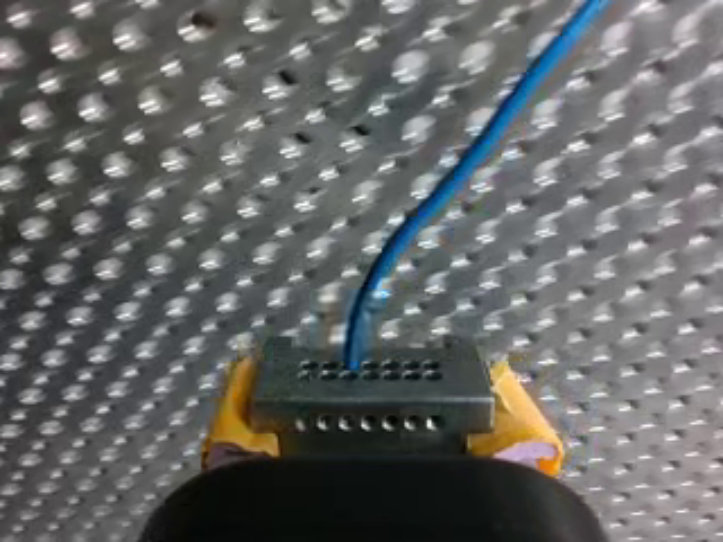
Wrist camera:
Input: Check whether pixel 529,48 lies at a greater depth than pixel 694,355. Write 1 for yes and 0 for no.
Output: 0
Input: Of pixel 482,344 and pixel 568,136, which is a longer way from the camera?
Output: Pixel 482,344
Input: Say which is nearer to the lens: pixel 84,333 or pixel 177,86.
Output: Pixel 177,86
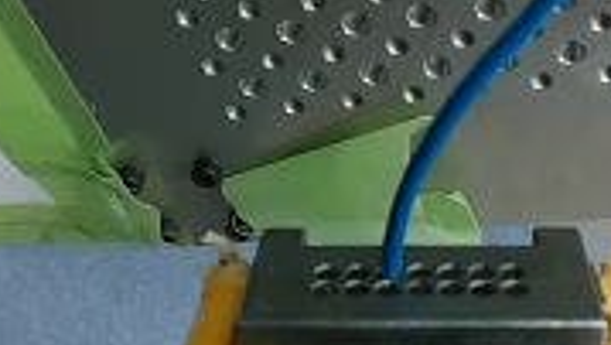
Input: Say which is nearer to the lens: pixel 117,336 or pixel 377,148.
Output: Pixel 377,148
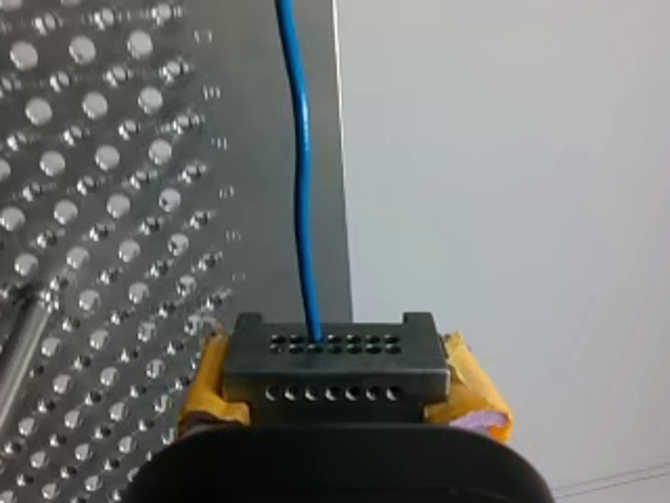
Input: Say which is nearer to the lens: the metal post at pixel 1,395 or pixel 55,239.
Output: The metal post at pixel 1,395
